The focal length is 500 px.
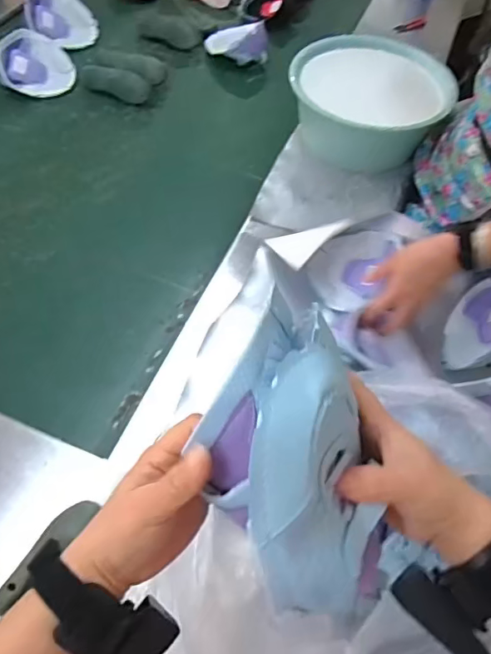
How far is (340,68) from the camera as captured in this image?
0.99 meters

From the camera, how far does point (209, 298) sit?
2.617ft

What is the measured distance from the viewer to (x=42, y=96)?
1.08 metres

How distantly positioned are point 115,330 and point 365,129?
0.56 m

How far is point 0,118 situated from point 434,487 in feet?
3.58

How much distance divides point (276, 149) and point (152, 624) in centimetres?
91.4

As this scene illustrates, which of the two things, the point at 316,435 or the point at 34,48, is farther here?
the point at 34,48

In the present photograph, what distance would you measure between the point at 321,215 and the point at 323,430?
696mm

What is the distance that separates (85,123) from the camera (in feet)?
3.34

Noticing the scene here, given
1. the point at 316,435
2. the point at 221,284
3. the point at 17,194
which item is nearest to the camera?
the point at 316,435

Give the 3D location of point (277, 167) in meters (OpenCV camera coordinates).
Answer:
(0.062, -0.307, 0.957)

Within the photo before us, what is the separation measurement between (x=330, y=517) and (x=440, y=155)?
0.78 metres

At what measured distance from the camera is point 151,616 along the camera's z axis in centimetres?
33.3

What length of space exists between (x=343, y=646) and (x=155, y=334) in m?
0.51

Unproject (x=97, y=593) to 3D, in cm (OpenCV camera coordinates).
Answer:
(-8.9, 16.1, 30.0)

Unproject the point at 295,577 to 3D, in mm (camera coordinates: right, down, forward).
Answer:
(27, 136, 269)

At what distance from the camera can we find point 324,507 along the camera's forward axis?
0.945ft

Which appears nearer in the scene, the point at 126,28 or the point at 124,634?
the point at 124,634

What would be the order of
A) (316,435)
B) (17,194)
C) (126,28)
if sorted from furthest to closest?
(126,28) → (17,194) → (316,435)

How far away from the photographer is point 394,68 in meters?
0.98

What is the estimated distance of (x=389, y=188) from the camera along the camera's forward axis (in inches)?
36.85

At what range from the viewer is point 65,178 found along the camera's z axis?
0.93 metres

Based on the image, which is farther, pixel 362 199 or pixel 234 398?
pixel 362 199
